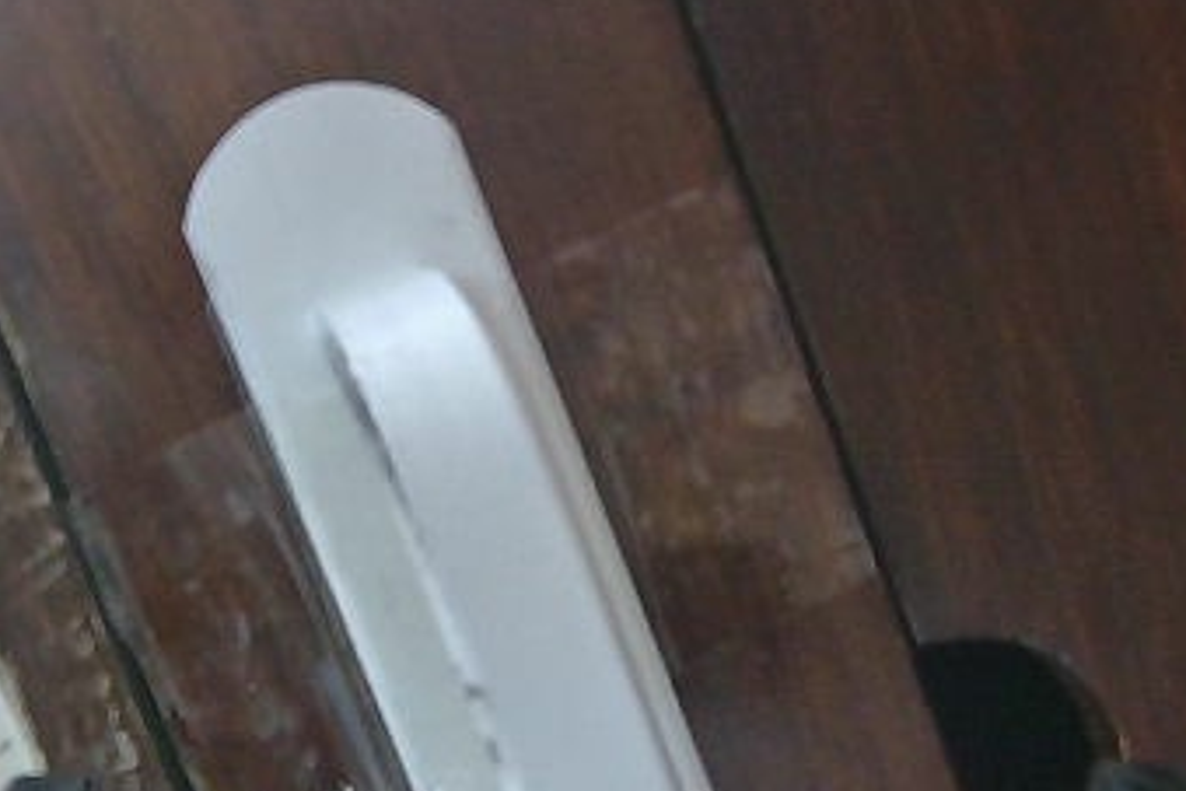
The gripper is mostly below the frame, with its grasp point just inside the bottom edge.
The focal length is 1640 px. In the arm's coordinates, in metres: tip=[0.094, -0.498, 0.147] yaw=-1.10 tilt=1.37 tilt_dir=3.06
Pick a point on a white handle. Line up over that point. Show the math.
White handle: at (512, 691)
Spot straight below the gripper: (665, 730)
Gap right in the image: about -0.005 m
Gap up in the image: about 0.021 m
Image right, in the arm's axes = (cos(yaw), sin(yaw)) = (cos(-1.10), sin(-1.10)) = (0.454, -0.891)
Image up, in the arm's axes = (-sin(yaw), cos(yaw)) = (0.891, 0.454)
Move = gap right * image right + gap up * image up = -0.005 * (0.454, -0.891) + 0.021 * (0.891, 0.454) = (0.016, 0.014) m
New position = tip + move = (0.094, -0.498) + (0.016, 0.014) = (0.110, -0.484) m
Distance to move = sqrt(0.016^2 + 0.014^2) = 0.021 m
Lined up already (within 0.02 m)? 0.021 >= 0.02, so no
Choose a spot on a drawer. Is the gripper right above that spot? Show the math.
Drawer: at (897, 57)
Spot straight below the gripper: (665, 730)
Gap right in the image: about -0.057 m (as if seen from straight overhead; perspective puts the point's pixel right of the landing spot)
Gap up in the image: about 0.007 m
Image right, in the arm's axes = (cos(yaw), sin(yaw)) = (cos(-1.10), sin(-1.10)) = (0.454, -0.891)
Image up, in the arm's axes = (-sin(yaw), cos(yaw)) = (0.891, 0.454)
Move = gap right * image right + gap up * image up = -0.057 * (0.454, -0.891) + 0.007 * (0.891, 0.454) = (-0.020, 0.054) m
New position = tip + move = (0.094, -0.498) + (-0.020, 0.054) = (0.074, -0.444) m
Distance to move = sqrt((-0.020)^2 + 0.054^2) = 0.058 m
Lined up (within 0.02 m)? 0.058 >= 0.02, so no
